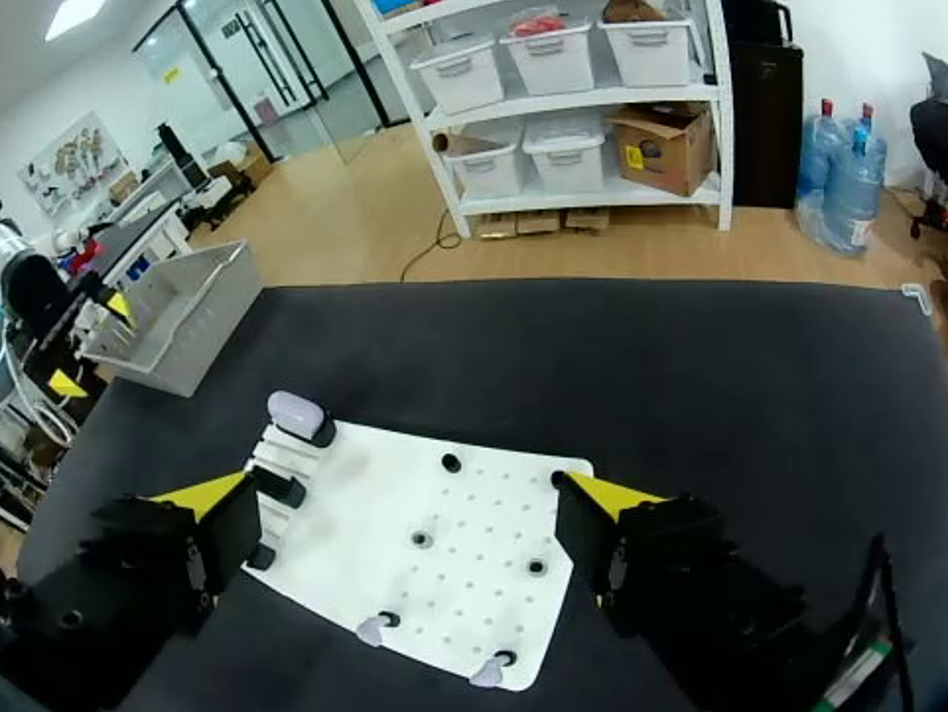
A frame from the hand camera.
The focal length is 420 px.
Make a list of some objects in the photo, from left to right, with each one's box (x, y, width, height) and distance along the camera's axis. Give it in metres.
- gray plastic bin: [83, 241, 179, 155], 0.687 m
- cardboard box: [108, 172, 32, 33], 3.371 m
- cardboard box: [207, 142, 65, 45], 3.780 m
- white perforated board: [246, 422, 347, 268], 0.253 m
- white storage bin: [410, 36, 95, 76], 1.233 m
- white metal shelf: [426, 69, 293, 61], 1.102 m
- white storage bin: [443, 124, 85, 75], 1.557 m
- white metal shelf: [461, 172, 260, 45], 1.407 m
- cardboard box: [475, 213, 41, 26], 1.748 m
- white storage bin: [501, 20, 94, 75], 1.094 m
- cardboard box: [516, 209, 46, 26], 1.644 m
- white storage bin: [522, 116, 83, 79], 1.361 m
- cardboard box: [566, 207, 43, 24], 1.543 m
- white storage bin: [601, 20, 93, 67], 0.929 m
- cardboard box: [607, 103, 108, 94], 1.185 m

